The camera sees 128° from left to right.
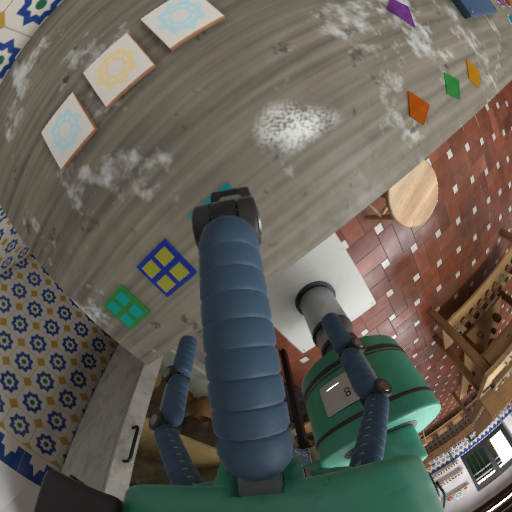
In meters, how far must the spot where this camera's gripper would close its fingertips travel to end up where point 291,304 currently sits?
0.885

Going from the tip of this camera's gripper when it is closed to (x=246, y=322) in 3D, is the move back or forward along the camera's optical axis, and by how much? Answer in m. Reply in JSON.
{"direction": "back", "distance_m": 0.131}

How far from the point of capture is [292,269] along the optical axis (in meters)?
0.953

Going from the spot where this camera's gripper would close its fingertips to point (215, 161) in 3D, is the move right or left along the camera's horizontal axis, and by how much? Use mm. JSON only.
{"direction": "left", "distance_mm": 50}

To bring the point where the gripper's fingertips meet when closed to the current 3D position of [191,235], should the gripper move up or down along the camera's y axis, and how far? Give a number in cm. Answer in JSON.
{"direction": "up", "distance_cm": 6.1}

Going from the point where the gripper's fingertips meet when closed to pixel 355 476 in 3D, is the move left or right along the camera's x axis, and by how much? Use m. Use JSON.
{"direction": "right", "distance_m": 0.022}

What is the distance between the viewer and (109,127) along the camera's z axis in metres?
0.241

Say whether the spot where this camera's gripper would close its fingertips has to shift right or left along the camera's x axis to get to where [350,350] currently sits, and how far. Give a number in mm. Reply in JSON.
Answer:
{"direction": "right", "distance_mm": 69}

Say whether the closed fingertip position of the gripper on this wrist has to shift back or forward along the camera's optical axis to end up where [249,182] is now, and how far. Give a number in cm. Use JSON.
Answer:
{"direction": "forward", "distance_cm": 11.8}

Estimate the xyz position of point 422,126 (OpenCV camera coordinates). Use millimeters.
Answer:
(274, -213, 263)

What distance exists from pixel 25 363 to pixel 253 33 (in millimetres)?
1343

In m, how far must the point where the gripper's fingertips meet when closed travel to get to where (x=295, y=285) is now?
0.835

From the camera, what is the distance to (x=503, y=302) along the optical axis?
5.847 feet

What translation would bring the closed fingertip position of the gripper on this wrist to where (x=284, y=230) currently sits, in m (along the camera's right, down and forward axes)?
(0.043, -0.068, 0.147)

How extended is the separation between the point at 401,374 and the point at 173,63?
72.3cm

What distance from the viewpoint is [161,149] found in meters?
0.264

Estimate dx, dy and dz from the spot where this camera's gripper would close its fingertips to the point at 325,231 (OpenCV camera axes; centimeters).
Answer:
(10.5, -6.8, 15.1)

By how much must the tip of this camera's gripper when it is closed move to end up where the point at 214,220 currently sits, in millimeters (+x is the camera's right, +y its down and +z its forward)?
(-8, -41, -117)

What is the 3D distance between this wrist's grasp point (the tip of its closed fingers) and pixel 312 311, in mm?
748

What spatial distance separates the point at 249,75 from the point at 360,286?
1.009m
